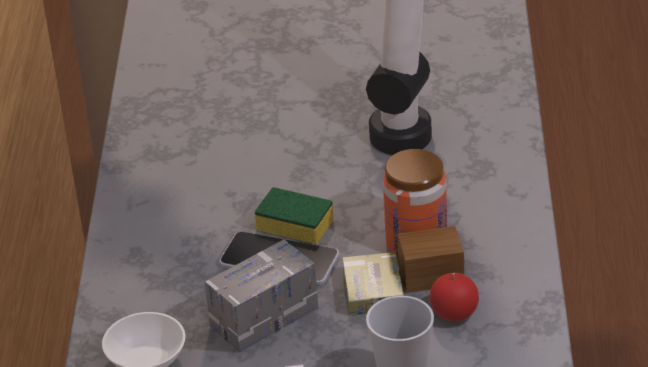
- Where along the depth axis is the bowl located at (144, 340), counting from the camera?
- 8.2 ft, roughly.
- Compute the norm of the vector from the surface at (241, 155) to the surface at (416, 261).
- Just about 1.3 ft.
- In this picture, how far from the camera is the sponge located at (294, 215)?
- It's 8.6 ft away.
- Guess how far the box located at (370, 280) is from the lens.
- 8.3 ft or so.
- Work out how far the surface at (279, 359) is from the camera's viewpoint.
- Around 8.0 ft.
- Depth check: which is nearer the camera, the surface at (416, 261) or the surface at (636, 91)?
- the surface at (416, 261)
